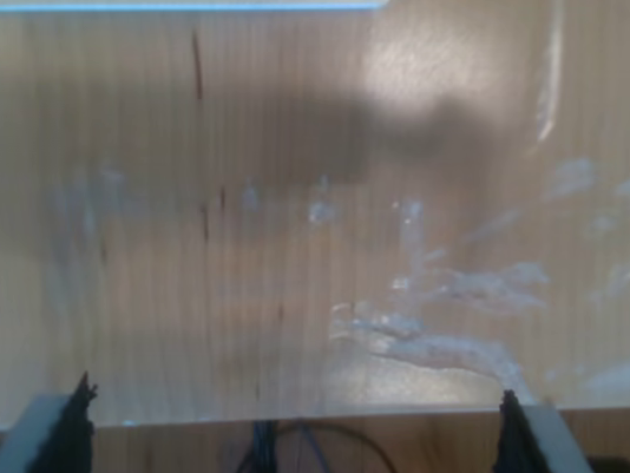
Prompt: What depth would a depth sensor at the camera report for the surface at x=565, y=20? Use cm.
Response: 18.4 cm

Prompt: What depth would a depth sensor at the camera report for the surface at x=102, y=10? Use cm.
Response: 16.9 cm

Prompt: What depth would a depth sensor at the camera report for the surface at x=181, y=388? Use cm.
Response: 19.4 cm

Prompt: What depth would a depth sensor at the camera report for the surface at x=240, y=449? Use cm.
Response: 101.4 cm

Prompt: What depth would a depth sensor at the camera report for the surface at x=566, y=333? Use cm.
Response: 20.4 cm

